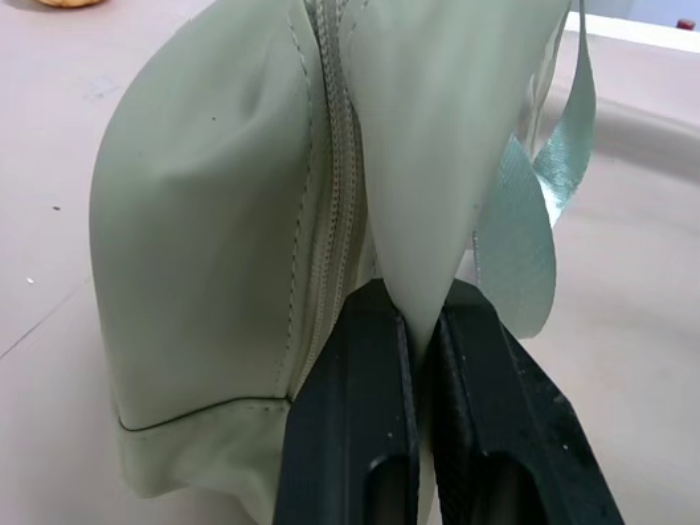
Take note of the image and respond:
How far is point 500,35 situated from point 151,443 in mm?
120

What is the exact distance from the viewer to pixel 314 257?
0.334 ft

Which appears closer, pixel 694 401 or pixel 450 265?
pixel 450 265

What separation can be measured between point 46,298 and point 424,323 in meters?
0.256

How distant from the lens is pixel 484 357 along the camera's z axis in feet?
0.215

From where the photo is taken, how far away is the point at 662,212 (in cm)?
35.1

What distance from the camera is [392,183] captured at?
0.078 metres

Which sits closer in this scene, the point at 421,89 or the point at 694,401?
the point at 421,89

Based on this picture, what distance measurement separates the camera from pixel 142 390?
11.9cm

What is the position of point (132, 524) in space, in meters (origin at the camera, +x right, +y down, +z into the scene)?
(-0.077, 0.093, 0.185)

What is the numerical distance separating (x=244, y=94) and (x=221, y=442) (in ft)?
0.276

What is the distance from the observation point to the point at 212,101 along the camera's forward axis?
0.305 ft

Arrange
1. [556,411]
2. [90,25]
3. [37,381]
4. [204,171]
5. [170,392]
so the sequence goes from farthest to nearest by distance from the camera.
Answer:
[90,25] > [37,381] > [170,392] > [204,171] > [556,411]

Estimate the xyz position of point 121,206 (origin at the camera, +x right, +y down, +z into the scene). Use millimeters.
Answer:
(-42, -10, 96)

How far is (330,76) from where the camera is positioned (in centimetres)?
8.7

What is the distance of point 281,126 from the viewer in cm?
8.8

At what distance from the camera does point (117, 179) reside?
0.097 m

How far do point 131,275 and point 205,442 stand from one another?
0.052 metres

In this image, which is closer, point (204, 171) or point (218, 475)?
point (204, 171)

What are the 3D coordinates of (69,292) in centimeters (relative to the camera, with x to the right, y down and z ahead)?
(-14.5, 1.6, 27.2)

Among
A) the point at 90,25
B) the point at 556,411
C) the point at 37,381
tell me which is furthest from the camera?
the point at 90,25

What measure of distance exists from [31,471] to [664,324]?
30.0 centimetres
